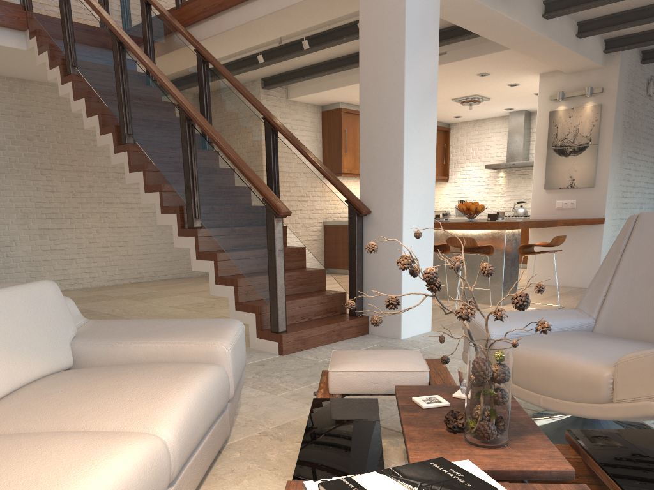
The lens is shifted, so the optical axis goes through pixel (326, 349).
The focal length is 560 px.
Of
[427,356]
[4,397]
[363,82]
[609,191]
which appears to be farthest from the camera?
[609,191]

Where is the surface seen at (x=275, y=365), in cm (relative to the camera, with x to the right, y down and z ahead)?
(-36, 12, 385)

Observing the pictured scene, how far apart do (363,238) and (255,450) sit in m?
2.68

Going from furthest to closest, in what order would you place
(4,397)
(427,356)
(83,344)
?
(427,356), (83,344), (4,397)

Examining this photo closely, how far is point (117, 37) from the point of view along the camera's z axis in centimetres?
493

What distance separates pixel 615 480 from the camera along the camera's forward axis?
1398 mm

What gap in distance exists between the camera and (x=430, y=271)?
1361 millimetres

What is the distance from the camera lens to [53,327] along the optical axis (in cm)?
234

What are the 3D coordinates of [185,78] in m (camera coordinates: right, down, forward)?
(-1.49, -2.85, 5.86)

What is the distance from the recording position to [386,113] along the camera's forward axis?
169 inches

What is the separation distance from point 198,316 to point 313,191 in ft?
6.10

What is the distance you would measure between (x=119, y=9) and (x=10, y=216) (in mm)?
3078

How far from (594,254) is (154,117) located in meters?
5.71

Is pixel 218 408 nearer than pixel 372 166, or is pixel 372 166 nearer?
pixel 218 408

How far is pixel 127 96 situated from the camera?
5044 millimetres

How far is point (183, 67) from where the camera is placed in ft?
19.2

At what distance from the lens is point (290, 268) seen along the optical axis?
5.07 m

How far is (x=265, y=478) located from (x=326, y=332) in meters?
2.34

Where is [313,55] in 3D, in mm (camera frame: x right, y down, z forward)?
(-179, -3817, 7250)

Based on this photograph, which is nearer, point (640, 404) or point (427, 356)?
point (640, 404)

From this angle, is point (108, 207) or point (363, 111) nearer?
point (363, 111)

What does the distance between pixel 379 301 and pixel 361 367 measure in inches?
98.7

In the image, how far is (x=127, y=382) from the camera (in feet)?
6.49
